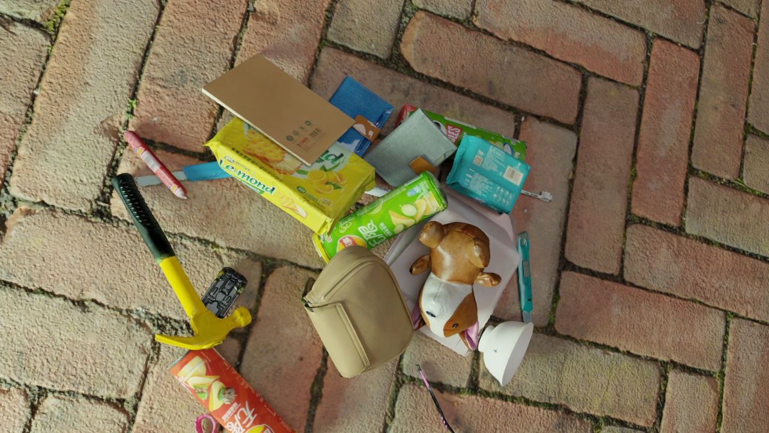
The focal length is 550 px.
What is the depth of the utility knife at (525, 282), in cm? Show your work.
Edge pixels: (522, 231), (526, 322)
Actual span parallel to the image plane ≈ 16.8 cm
Span in the image = √((526 - 522)² + (322 - 231)²) = 91 px
Distance from the camera = focal length · actual span / span in the image = 550 · 16.8 / 91 = 101.5 cm
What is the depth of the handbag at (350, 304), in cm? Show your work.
Edge pixels: (334, 256), (390, 361)
Actual span parallel to the image plane ≈ 18.7 cm
Span in the image = √((390 - 334)² + (361 - 256)²) = 119 px
Distance from the camera = focal length · actual span / span in the image = 550 · 18.7 / 119 = 86.4 cm
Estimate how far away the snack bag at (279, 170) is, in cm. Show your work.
Edge pixels: (228, 122), (352, 206)
Actual span parallel to the image plane ≈ 23.8 cm
Span in the image = √((352 - 228)² + (206 - 122)²) = 150 px
Distance from the camera = focal length · actual span / span in the image = 550 · 23.8 / 150 = 87.3 cm
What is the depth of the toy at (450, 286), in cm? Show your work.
Edge pixels: (468, 223), (469, 349)
Actual span parallel to the image plane ≈ 19.8 cm
Span in the image = √((469 - 468)² + (349 - 223)²) = 126 px
Distance from the camera = focal length · actual span / span in the image = 550 · 19.8 / 126 = 86.4 cm
